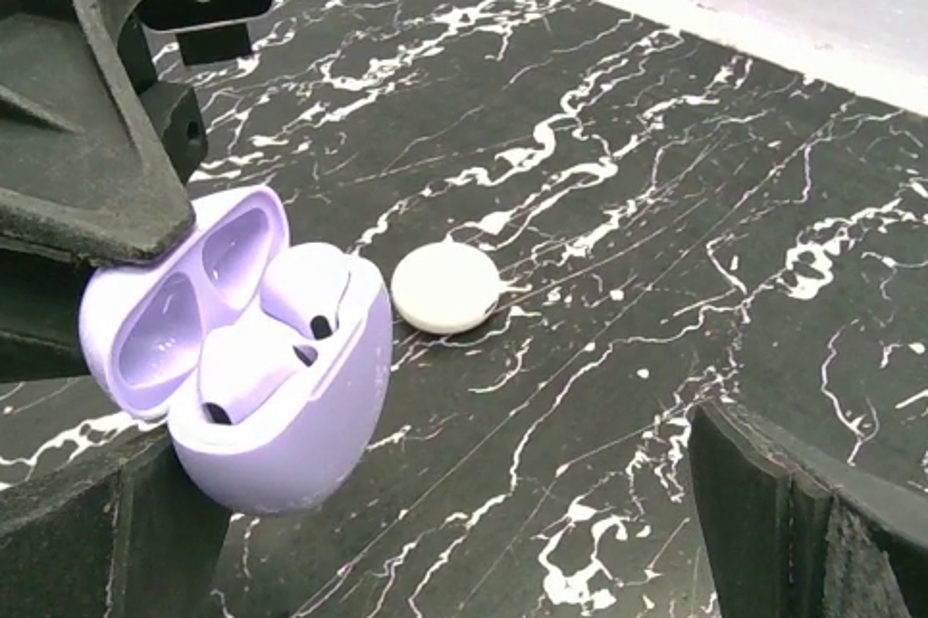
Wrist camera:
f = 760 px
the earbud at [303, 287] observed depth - 5 inches
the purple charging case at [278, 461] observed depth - 4 inches
